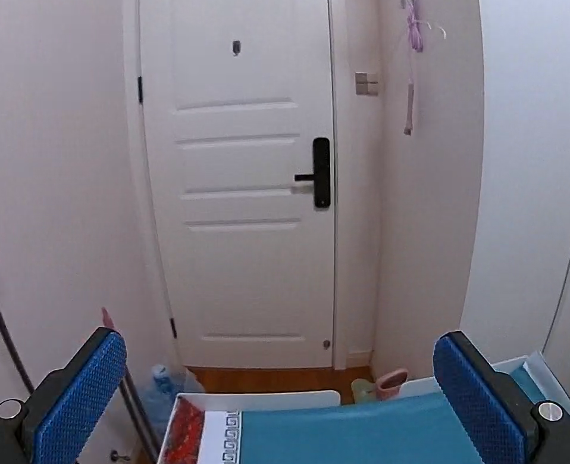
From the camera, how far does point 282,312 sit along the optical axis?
5.470ft

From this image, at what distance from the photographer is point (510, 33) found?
50.8cm

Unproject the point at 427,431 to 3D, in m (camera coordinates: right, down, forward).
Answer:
(0.227, 0.315, 0.486)

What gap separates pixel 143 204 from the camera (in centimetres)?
153.5

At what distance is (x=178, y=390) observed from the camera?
110.9cm

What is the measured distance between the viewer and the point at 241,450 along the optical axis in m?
0.48

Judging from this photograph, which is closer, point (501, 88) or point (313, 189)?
point (501, 88)

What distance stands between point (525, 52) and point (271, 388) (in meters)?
1.62

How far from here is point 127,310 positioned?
1.37 meters

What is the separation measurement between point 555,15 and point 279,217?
125.8cm

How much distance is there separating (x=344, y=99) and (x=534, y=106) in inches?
36.58

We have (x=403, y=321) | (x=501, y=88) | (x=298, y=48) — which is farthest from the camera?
(x=298, y=48)

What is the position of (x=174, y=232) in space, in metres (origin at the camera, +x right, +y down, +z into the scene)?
(-0.494, 0.002, 1.576)

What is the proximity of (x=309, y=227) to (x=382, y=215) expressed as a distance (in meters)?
0.32

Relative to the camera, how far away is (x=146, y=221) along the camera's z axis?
1557 millimetres

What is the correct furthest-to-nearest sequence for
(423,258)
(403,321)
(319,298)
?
(319,298), (403,321), (423,258)

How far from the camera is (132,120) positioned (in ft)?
4.71

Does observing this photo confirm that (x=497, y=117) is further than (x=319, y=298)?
No

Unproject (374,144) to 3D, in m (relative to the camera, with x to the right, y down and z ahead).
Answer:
(0.369, -0.361, 1.446)

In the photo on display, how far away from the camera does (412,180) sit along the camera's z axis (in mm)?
1012

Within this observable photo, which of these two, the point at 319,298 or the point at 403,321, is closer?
the point at 403,321

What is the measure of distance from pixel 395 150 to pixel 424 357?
0.67 meters

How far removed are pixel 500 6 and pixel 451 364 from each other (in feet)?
2.27
